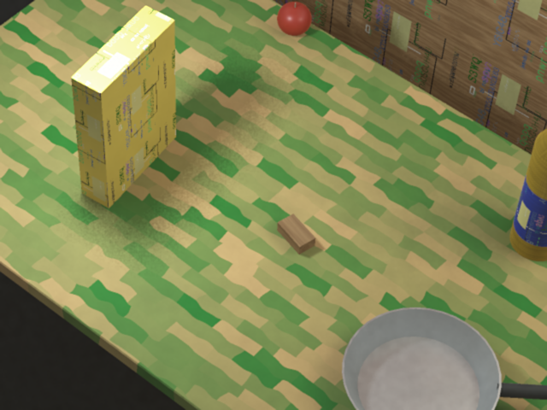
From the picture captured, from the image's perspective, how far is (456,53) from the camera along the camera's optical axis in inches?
116.53

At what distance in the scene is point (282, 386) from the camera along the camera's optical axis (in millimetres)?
2301

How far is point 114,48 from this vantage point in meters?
2.339

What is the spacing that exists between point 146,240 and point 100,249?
0.076 metres

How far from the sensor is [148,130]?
2.490 m

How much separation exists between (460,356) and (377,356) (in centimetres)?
12.9

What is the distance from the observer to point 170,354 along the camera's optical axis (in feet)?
7.640

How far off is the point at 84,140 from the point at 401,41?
2.900 feet

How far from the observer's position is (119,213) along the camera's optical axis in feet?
8.183

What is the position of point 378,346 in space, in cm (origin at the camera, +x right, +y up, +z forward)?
(16.2, -21.9, 234.8)

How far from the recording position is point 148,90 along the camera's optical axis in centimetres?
242.0

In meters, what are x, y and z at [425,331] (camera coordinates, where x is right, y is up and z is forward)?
(0.236, -0.198, 2.359)

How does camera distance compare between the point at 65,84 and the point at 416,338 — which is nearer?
the point at 416,338

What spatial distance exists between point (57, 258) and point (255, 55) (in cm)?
56.1

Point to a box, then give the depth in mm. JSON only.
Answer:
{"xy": [126, 106], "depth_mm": 2376}

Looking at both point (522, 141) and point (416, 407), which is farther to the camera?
point (522, 141)

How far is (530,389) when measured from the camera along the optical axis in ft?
7.397
